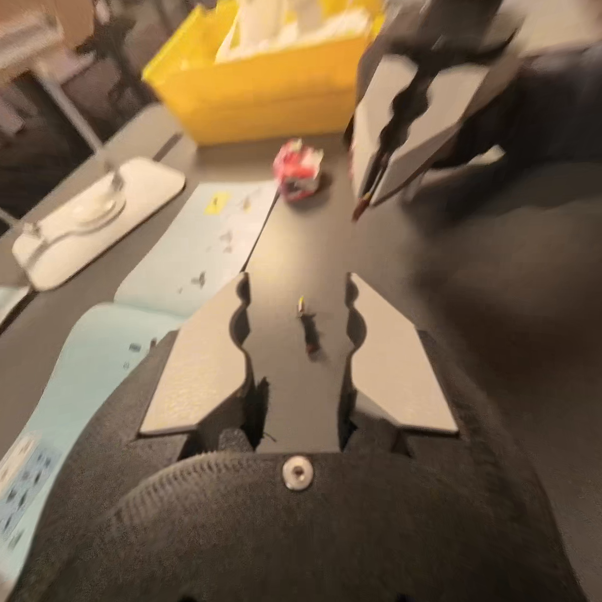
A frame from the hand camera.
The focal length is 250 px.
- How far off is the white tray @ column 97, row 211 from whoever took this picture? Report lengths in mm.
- 341 millimetres
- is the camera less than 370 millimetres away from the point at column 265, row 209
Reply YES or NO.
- YES
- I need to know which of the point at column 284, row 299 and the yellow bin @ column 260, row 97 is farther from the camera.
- The yellow bin @ column 260, row 97
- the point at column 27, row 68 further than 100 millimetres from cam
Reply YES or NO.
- YES
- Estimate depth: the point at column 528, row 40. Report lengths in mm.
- 360 millimetres
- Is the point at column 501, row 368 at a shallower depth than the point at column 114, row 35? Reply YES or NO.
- YES
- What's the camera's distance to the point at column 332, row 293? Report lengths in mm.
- 220 millimetres
